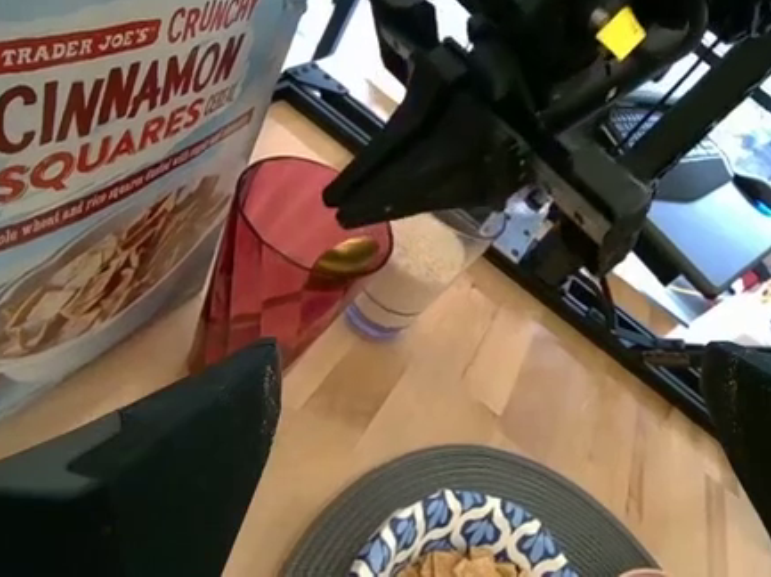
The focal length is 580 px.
In the left-right direction, how far is the small gold spoon at (348,257) from the fingers (millimeters)? Digits only. Use signs: + is right.
-61
Measured only along the gripper's pointing direction, how far away from the fingertips is the red tumbler at (276,266) (millimeters)? Digits only.
179
What side-to-side motion aligns the claw with the red tumbler at (276,266) (millimeters)? Digits only. Positive means right.
-93
Measured only along the gripper's pointing direction, how far away from the fingertips is the small gold spoon at (348,257) (millimeters)? Digits only.
203
